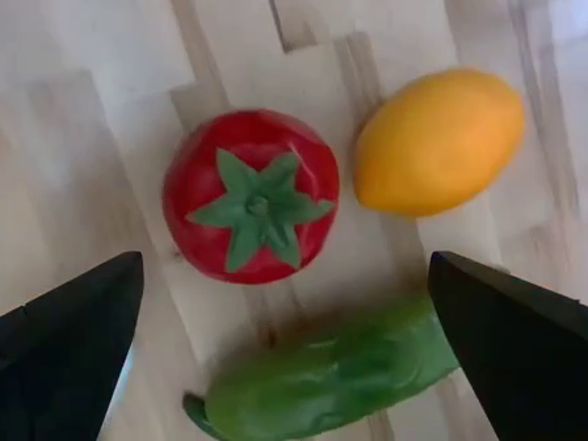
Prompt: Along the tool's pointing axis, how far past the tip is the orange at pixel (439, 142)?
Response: 0.070 m.

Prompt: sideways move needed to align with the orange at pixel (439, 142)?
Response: Right 0.062 m.

